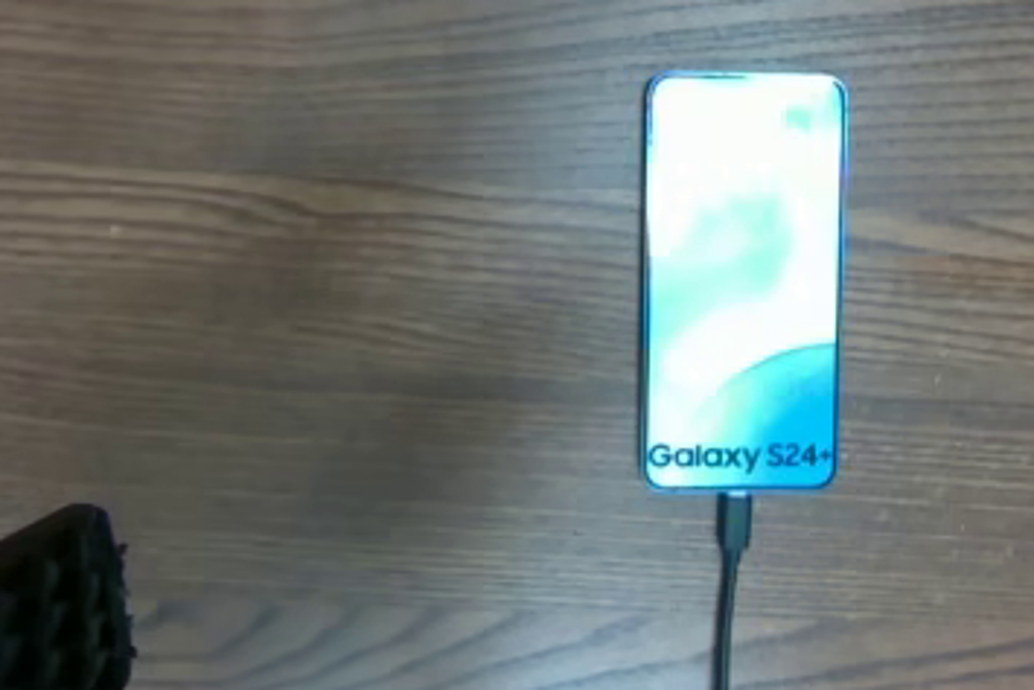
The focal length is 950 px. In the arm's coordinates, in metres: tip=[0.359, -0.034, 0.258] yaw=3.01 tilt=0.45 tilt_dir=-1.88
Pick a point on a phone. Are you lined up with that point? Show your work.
Phone: at (747, 129)
Going straight down, the gripper lands at: (517, 299)
Offset right in the picture: about 0.084 m
Offset up in the picture: about 0.065 m
Picture right, in the arm's axes = (cos(yaw), sin(yaw)) = (cos(3.01), sin(3.01)) = (-0.991, 0.131)
Picture up, in the arm's axes = (-sin(yaw), cos(yaw)) = (-0.131, -0.991)
Move = offset right * picture right + offset up * picture up = 0.084 * (-0.991, 0.131) + 0.065 * (-0.131, -0.991) = (-0.092, -0.053) m
Target = tip + move = (0.359, -0.034) + (-0.092, -0.053) = (0.267, -0.087) m
Distance to move = sqrt((-0.092)^2 + (-0.053)^2) = 0.106 m
Lined up (within 0.02 m)? 0.106 >= 0.02, so no
